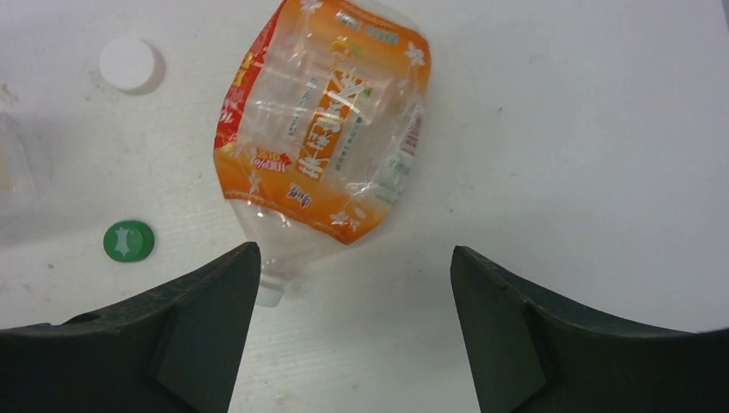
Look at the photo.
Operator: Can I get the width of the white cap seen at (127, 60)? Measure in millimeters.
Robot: ~40 millimeters.
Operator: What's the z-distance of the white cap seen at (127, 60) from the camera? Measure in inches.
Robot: ~10.4 inches.
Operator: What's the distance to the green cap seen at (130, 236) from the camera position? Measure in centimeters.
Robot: ~25.5 centimeters.
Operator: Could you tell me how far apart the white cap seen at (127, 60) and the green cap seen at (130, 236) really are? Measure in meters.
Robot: ~0.125 meters.
